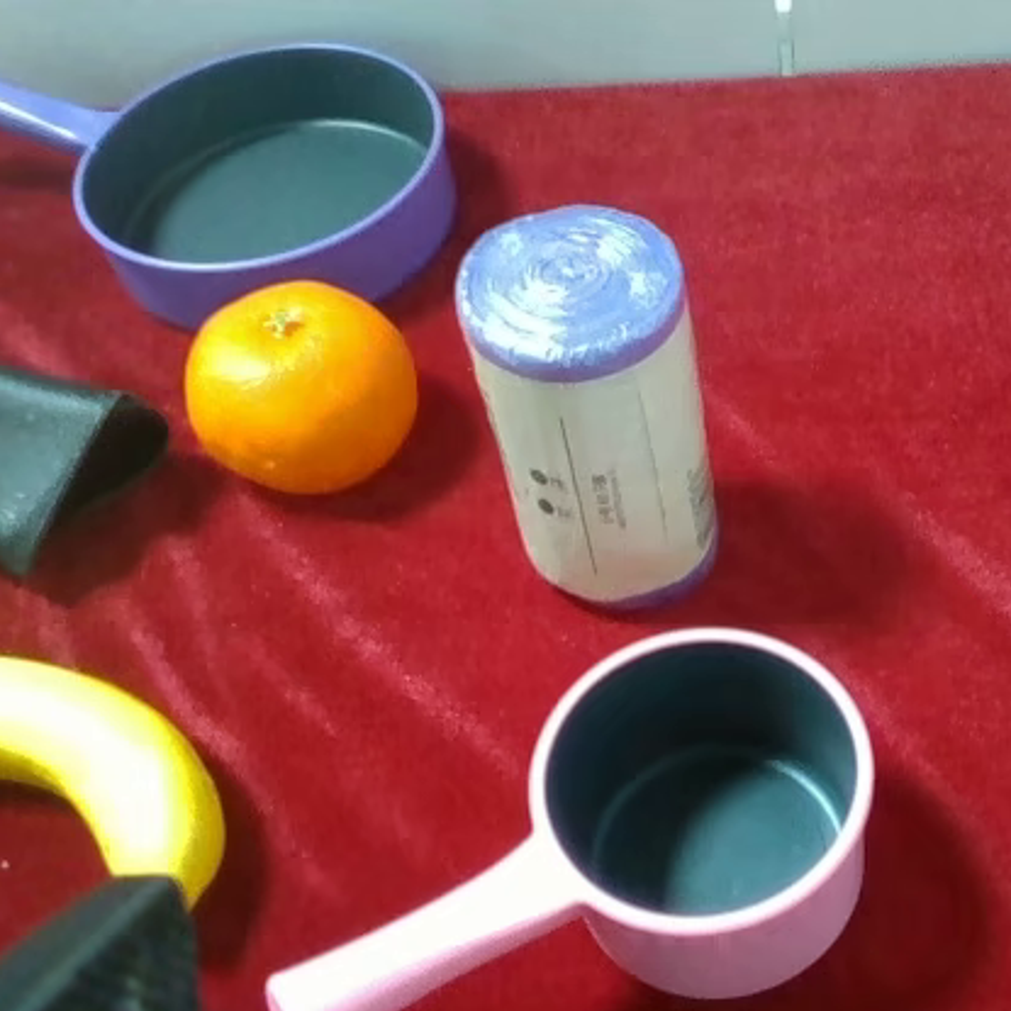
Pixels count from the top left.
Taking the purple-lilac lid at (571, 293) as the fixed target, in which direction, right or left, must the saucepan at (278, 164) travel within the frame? right
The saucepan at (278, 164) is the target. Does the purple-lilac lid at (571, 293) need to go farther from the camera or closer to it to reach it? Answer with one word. farther
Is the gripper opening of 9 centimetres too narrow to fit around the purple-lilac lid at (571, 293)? no
